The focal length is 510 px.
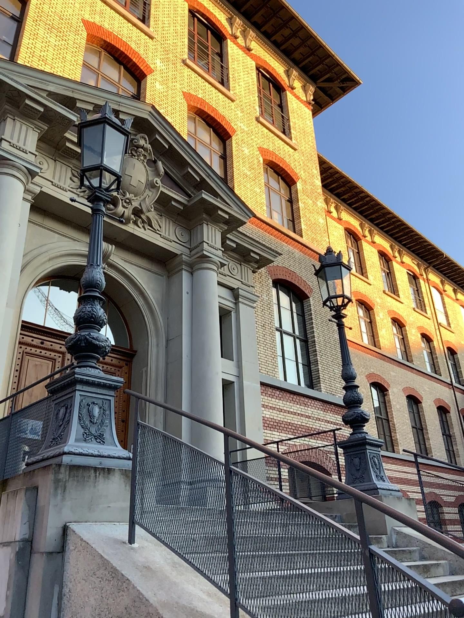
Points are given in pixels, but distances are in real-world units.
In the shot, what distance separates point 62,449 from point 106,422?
0.42 meters

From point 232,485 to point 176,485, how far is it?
55 centimetres

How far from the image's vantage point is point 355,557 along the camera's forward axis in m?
2.04

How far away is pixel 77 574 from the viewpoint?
10.4 ft

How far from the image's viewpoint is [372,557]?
76.1 inches

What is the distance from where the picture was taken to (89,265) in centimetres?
477

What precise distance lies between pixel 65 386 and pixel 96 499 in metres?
1.13

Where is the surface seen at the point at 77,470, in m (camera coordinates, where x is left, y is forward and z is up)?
(1.10, 3.67, -1.20)

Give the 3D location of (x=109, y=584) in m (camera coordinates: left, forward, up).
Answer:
(0.70, 2.94, -1.61)

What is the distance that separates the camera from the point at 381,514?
1.93m

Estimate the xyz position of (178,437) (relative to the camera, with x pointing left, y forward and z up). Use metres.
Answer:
(0.34, 3.34, -0.87)

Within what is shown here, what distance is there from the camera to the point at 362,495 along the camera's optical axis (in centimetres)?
201

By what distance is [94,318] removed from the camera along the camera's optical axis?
4605 millimetres

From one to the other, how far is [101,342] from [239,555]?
2.39m

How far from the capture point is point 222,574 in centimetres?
272

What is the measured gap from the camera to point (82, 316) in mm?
4660
